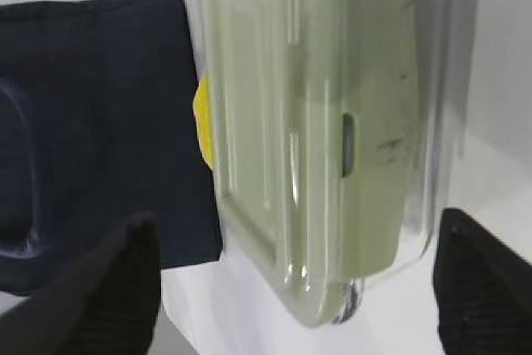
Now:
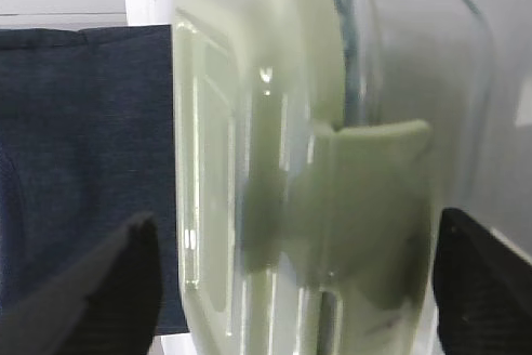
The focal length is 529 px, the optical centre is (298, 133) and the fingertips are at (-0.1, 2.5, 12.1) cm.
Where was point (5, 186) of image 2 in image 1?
[35, 134]
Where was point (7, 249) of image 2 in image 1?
[40, 186]
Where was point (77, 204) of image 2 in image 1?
[93, 152]
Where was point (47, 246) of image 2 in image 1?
[71, 190]
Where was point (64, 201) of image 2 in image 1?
[82, 150]
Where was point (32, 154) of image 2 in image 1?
[53, 108]
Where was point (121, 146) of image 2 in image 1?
[128, 101]
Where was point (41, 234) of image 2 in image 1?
[66, 178]
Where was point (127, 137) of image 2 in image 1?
[132, 93]
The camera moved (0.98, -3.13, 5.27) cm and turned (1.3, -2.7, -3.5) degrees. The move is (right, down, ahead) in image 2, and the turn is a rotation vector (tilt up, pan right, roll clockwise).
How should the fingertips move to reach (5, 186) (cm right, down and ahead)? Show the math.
Same point in image 1: (35, 134)
Lens distortion: small
With the camera's turn undone = (35, 134) rotated by (-1.3, 2.7, 3.5) degrees = (65, 131)
Disparity in x = 65 - 5 = 60 px
Pixels from centre = 65 - 298 = -233 px
Depth = (focal length * move right - pixels from centre * move ahead) / disparity = (529 * 0.98 - (-233) * 5.27) / 60 = (518.42 - (-1227.91)) / 60 = 1746.33 / 60 = 29.1 cm
Right of the camera ≈ -15.9 cm
Down from the camera ≈ 2.9 cm
From the fingertips = (right, down, depth) - fingertips = (-15.9, 2.9, 29.1) - (-0.1, 2.5, 12.1) = (-15.8, 0.4, 17.0) cm
Would the fingertips close on that exact spot? no
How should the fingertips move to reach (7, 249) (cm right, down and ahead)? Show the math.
Same point in image 1: (40, 186)
Lens distortion: small
With the camera's turn undone = (40, 186) rotated by (-1.3, 2.7, 3.5) degrees = (67, 182)
Disparity in y = 182 - 249 = -67 px
Pixels from centre = 182 - 133 = 49 px
Depth = (focal length * move down - pixels from centre * move ahead) / disparity = (529 * (-3.13) - 49 * 5.27) / (-67) = (-1655.77 - 258.23) / (-67) = -1914 / (-67) = 28.6 cm
Right of the camera ≈ -15.5 cm
Down from the camera ≈ 6.2 cm
From the fingertips = (right, down, depth) - fingertips = (-15.5, 6.2, 28.6) - (-0.1, 2.5, 12.1) = (-15.4, 3.7, 16.5) cm
Would the fingertips close on that exact spot? no
